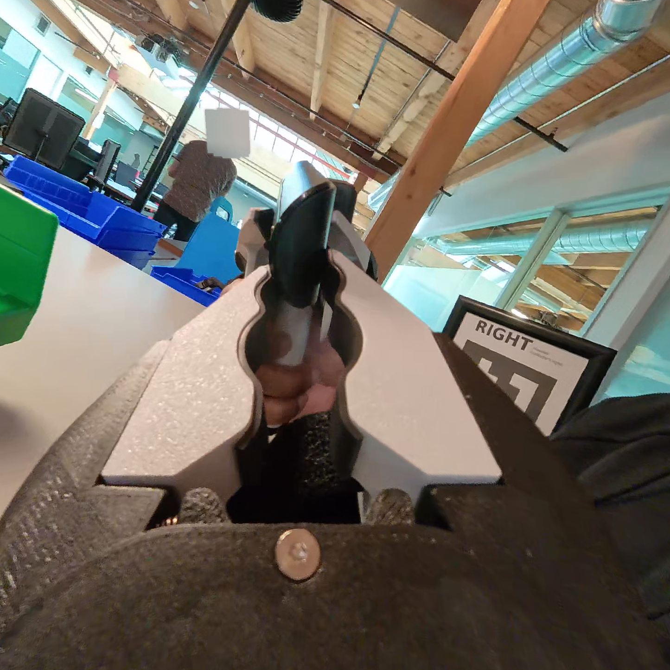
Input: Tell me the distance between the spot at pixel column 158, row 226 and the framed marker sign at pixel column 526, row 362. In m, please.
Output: About 0.838 meters
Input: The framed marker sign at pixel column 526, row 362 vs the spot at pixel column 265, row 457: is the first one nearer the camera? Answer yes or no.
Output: No
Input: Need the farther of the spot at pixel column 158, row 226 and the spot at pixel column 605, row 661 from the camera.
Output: The spot at pixel column 158, row 226
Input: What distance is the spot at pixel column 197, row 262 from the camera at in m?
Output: About 0.893 meters
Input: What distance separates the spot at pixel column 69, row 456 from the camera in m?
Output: About 0.065 meters
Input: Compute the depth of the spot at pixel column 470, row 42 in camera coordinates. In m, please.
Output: About 2.755 meters
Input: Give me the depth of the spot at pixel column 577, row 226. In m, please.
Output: About 3.276 meters
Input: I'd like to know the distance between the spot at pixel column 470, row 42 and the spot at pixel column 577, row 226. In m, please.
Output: About 1.697 meters
